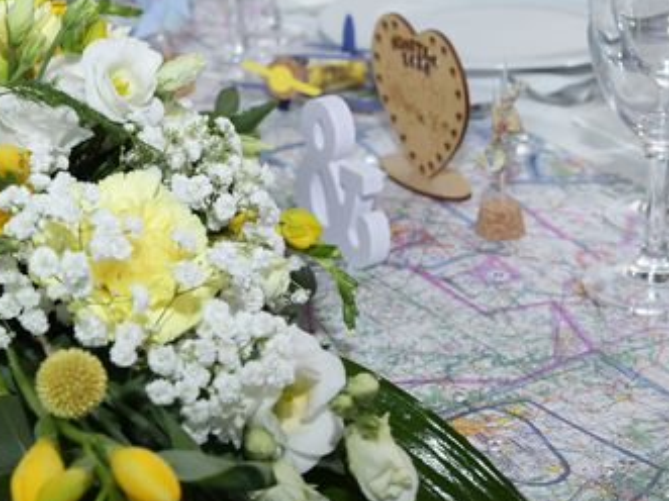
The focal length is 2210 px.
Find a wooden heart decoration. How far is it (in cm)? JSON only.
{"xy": [421, 106], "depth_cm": 120.8}
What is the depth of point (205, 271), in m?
0.908
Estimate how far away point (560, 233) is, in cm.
117.3
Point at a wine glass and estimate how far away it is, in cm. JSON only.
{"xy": [665, 77], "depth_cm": 107.9}
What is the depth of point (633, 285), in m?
1.108
